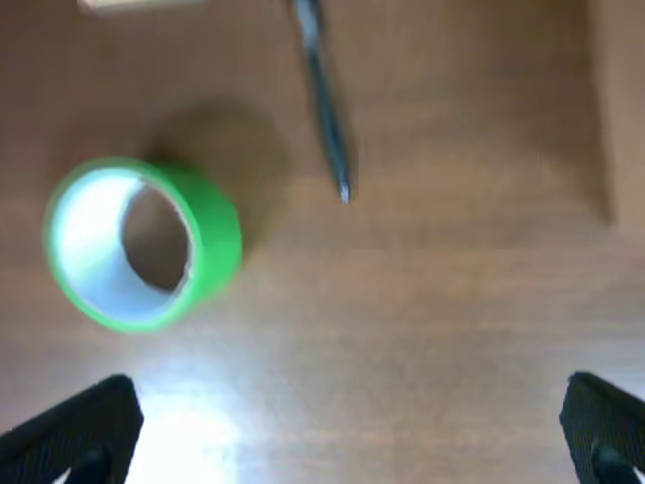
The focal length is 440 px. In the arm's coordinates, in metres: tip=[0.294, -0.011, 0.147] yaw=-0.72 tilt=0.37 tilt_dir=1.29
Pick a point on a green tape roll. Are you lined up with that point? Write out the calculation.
Green tape roll: at (143, 242)
Spot straight below the gripper: (400, 267)
Gap right in the picture ≈ -0.162 m
Gap up in the picture ≈ 0.009 m
Picture right, in the arm's axes = (cos(yaw), sin(yaw)) = (cos(-0.72), sin(-0.72)) = (0.752, -0.659)
Picture up, in the arm's axes = (-sin(yaw), cos(yaw)) = (0.659, 0.752)
Move = gap right · picture right + gap up · picture up = -0.162 · (0.752, -0.659) + 0.009 · (0.659, 0.752) = (-0.116, 0.114) m
Target = tip + move = (0.294, -0.011) + (-0.116, 0.114) = (0.178, 0.103) m
Length of the move = √((-0.116)² + 0.114²) = 0.163 m
Lined up (within 0.02 m)? 0.163 ≥ 0.02, so no
